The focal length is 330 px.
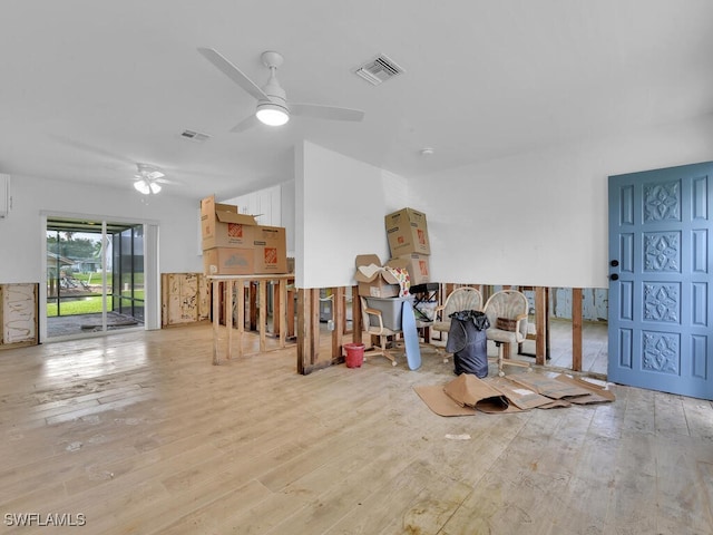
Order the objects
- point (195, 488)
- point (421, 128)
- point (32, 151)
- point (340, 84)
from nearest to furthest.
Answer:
point (195, 488) → point (340, 84) → point (421, 128) → point (32, 151)

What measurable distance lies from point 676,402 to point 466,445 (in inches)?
87.9

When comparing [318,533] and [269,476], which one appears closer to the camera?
[318,533]

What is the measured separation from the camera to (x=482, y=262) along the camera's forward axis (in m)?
4.58

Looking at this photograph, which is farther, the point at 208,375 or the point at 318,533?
the point at 208,375

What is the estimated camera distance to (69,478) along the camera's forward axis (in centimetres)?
190

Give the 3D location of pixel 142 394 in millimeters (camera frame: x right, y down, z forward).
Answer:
(-2038, 1202, 3168)

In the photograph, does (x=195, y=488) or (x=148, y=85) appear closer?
(x=195, y=488)

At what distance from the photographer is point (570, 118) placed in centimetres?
324

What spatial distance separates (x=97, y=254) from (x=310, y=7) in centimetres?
627

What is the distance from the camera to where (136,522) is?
5.17ft

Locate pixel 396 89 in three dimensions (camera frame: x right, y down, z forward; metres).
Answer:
(0.32, -1.44, 2.70)

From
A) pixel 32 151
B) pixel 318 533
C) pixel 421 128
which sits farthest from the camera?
pixel 32 151

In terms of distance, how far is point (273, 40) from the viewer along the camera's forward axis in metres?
2.11

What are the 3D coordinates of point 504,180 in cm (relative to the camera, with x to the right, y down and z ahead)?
(193, -114, 436)

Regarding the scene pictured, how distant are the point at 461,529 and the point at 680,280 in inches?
128

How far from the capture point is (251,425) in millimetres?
2557

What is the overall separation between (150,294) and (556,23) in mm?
7204

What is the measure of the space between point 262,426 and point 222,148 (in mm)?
3168

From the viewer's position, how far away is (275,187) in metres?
5.51

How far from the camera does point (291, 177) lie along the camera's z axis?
5293 millimetres

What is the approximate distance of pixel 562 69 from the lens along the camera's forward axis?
8.07 feet

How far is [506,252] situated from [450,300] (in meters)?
0.96
